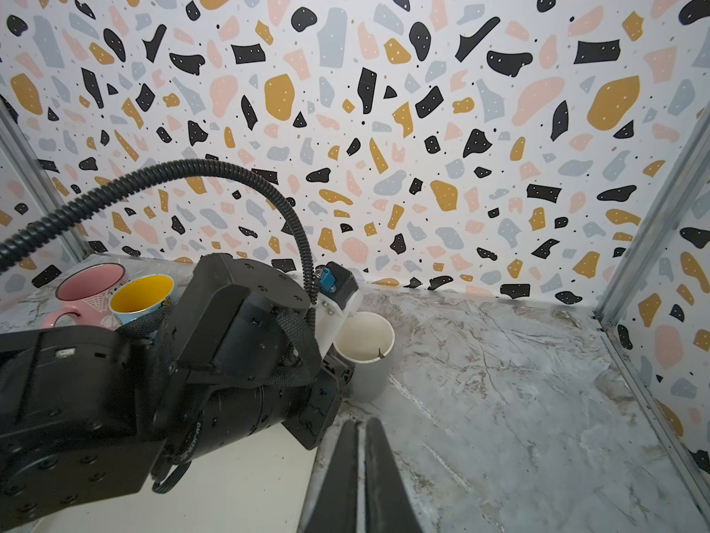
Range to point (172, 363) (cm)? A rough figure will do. roughly 17 centimeters
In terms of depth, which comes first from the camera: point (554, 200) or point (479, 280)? point (554, 200)
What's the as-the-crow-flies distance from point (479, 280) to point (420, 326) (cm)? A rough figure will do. roughly 17 centimeters
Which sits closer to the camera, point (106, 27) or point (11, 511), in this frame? point (11, 511)
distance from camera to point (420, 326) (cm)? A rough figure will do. roughly 54 centimeters
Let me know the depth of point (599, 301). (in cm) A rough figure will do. roughly 58 centimeters
